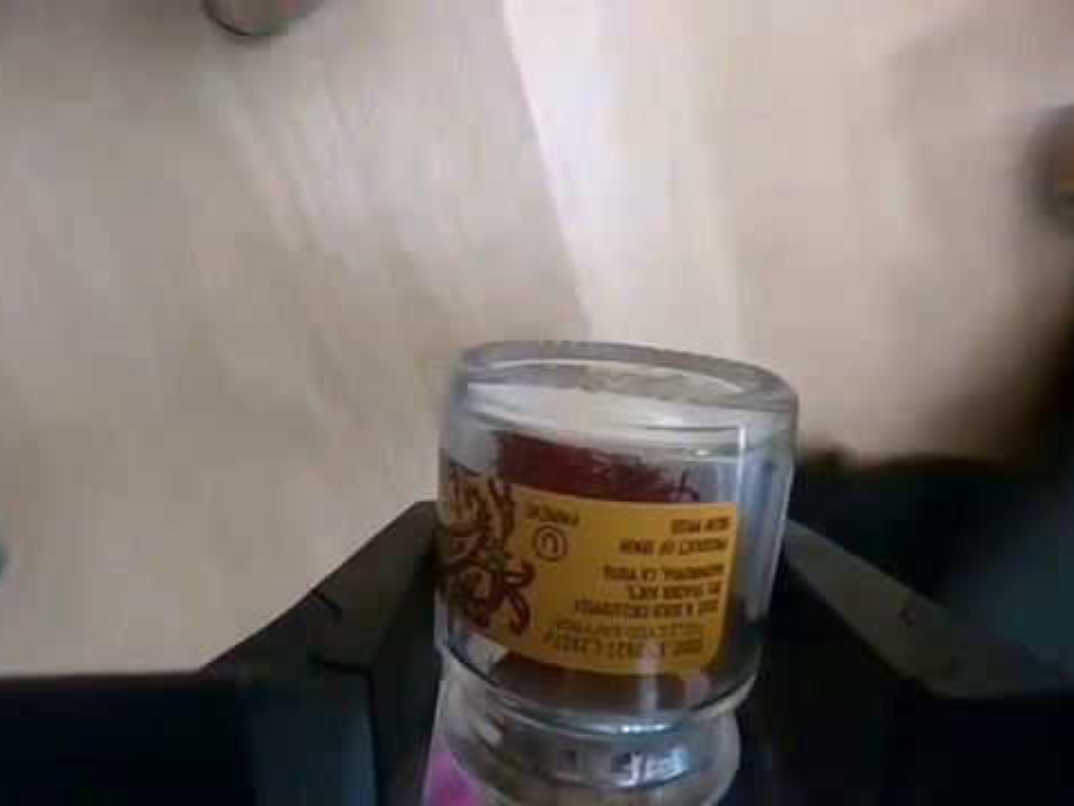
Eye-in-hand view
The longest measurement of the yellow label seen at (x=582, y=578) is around 30 mm.
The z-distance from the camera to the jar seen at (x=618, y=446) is 69 mm.
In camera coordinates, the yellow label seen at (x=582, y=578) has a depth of 71 mm.
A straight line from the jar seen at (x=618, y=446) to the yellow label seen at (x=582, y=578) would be 14 mm long.
